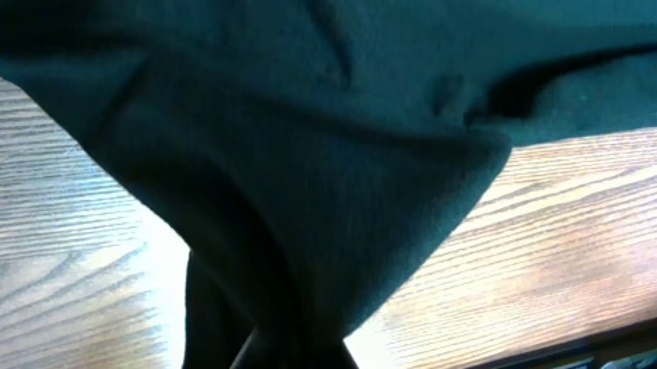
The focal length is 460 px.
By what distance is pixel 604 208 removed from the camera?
0.322 meters

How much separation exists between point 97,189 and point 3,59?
2.57 inches

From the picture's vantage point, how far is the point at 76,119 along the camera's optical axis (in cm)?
15.8

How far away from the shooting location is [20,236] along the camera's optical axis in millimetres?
189

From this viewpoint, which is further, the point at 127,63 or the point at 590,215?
the point at 590,215

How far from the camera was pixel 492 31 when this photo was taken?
0.652ft

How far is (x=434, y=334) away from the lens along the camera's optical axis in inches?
13.99

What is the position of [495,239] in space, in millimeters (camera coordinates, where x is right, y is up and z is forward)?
(108, -35, 304)

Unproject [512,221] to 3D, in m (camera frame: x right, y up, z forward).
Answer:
(0.116, -0.023, 0.298)

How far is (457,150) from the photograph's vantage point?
0.213 m

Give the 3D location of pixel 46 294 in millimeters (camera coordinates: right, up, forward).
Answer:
(-137, -53, 213)

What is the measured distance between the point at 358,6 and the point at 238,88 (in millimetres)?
55

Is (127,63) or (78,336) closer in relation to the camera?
(127,63)

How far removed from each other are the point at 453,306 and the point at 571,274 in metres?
0.101

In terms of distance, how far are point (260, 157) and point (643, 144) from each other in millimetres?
254

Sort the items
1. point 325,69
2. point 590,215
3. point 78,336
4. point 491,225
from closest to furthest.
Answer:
point 325,69 < point 78,336 < point 491,225 < point 590,215

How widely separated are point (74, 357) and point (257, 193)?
6.66 inches

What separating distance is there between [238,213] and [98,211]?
0.078m

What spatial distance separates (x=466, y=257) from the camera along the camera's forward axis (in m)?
0.306

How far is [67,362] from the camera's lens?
247mm

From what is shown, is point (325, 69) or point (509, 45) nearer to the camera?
point (325, 69)

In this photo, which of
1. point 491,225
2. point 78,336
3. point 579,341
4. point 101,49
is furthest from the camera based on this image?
point 579,341

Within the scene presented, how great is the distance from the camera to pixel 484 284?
13.14 inches
